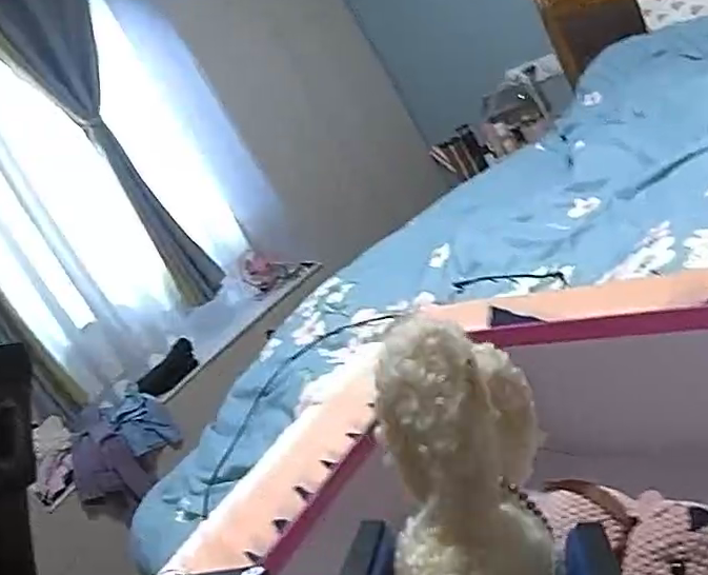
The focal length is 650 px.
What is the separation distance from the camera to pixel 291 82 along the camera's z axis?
8.840 feet

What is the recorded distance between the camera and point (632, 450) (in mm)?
346

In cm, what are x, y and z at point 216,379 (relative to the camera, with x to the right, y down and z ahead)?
(-51.9, 32.8, 236.8)

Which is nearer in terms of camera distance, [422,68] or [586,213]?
[586,213]

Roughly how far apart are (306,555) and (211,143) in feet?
8.312

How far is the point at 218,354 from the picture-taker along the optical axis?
2379 millimetres

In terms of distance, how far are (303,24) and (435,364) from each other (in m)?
2.899

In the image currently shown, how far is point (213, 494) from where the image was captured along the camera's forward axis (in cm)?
103.9

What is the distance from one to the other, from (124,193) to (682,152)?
2137 millimetres

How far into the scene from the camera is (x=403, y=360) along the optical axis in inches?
4.23

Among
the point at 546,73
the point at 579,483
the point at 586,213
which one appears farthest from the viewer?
the point at 546,73

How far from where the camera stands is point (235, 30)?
256.7 cm

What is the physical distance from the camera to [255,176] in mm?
2609

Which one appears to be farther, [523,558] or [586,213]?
[586,213]

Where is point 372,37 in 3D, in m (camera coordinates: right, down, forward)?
(0.050, -1.174, 2.892)

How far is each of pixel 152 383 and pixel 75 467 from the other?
18.29 inches

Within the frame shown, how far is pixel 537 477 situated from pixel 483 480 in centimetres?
30.7

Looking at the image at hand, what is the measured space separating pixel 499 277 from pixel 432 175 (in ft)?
6.834

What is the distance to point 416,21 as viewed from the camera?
8.725 ft

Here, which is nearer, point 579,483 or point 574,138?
point 579,483

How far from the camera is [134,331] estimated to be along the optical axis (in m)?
2.599

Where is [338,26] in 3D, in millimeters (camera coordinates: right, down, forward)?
(-111, -1200, 2828)

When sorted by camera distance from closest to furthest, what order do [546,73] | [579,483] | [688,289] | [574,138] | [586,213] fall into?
[579,483] → [688,289] → [586,213] → [574,138] → [546,73]
